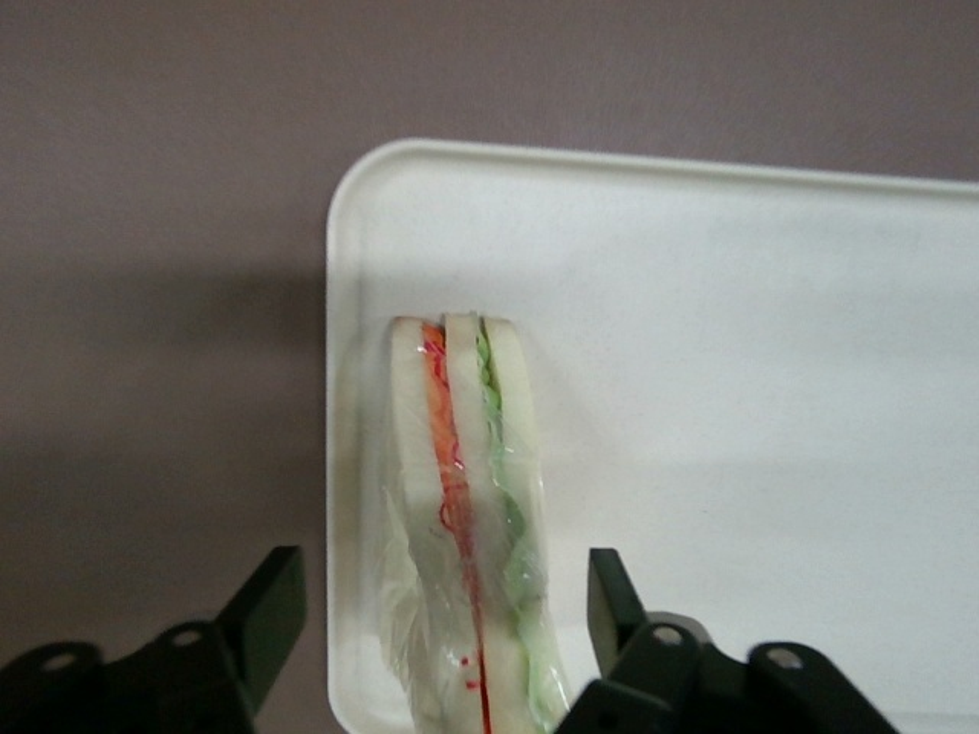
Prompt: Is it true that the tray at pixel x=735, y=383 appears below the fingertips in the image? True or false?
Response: False.

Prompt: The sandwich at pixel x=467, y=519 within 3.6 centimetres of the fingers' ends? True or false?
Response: True.

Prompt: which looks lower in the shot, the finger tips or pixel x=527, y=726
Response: Pixel x=527, y=726.

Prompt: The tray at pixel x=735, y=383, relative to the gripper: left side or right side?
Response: Right.

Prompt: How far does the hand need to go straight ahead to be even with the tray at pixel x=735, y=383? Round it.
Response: Approximately 10 centimetres.

